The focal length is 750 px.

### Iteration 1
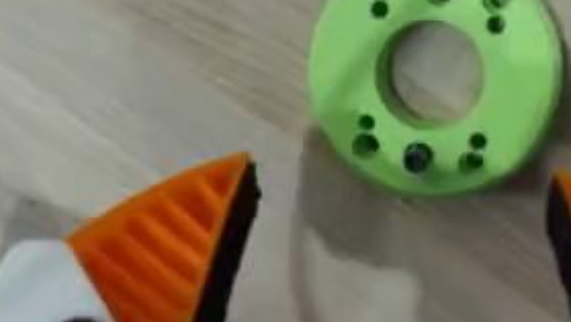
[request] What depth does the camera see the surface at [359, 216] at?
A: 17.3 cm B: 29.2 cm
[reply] B
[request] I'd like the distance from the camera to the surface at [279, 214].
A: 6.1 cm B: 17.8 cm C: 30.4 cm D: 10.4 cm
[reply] C
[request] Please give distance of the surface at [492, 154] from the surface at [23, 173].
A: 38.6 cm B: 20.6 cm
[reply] B

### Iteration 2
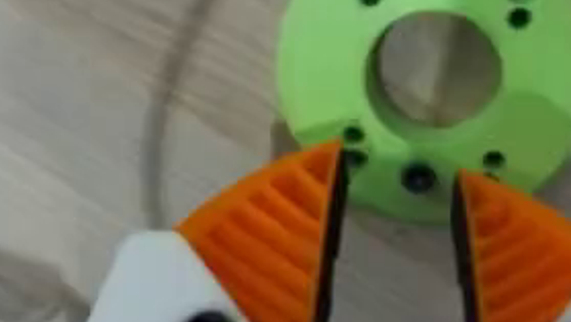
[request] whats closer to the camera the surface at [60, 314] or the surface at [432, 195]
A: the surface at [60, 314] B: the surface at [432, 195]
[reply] B
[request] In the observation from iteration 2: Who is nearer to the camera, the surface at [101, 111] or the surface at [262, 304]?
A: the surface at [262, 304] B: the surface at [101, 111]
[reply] A
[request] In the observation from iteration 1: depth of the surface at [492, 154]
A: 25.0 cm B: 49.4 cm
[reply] A
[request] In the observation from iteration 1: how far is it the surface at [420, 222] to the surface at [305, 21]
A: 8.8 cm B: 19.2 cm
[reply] A
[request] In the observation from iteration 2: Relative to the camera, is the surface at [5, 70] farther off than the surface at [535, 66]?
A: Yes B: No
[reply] A
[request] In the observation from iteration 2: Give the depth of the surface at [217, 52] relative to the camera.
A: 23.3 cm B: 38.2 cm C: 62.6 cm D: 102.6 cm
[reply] A
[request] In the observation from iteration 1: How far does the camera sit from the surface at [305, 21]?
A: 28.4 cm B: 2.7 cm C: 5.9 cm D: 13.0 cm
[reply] A
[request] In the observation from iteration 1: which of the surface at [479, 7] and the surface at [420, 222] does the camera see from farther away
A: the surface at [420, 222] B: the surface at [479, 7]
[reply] A
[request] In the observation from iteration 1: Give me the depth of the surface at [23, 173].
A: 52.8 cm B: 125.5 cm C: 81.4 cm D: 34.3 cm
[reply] D
